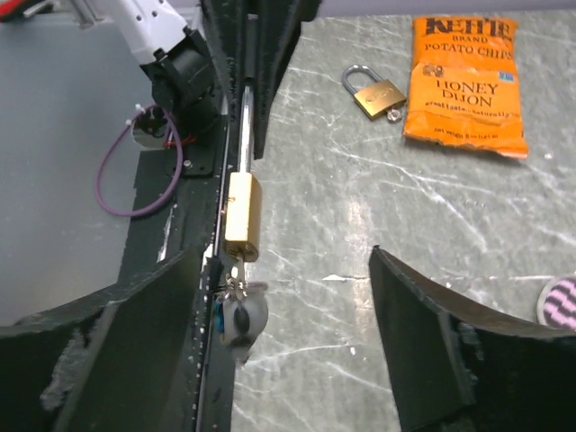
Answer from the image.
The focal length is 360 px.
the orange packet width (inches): 6.3
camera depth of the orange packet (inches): 20.8
